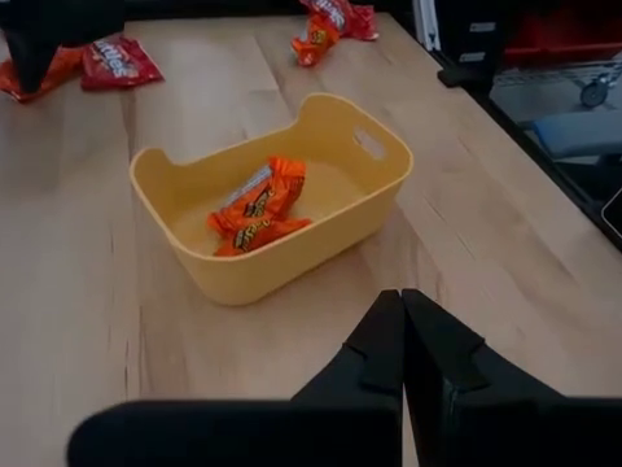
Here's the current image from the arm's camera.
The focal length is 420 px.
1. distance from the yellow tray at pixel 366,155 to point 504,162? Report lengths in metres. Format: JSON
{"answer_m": 0.149}
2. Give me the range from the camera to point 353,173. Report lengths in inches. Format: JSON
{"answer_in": 12.4}
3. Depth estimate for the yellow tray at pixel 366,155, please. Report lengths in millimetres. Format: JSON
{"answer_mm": 296}
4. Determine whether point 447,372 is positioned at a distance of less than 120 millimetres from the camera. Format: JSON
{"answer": true}
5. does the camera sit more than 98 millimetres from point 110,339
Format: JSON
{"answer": true}
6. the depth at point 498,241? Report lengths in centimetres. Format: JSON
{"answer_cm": 29.7}
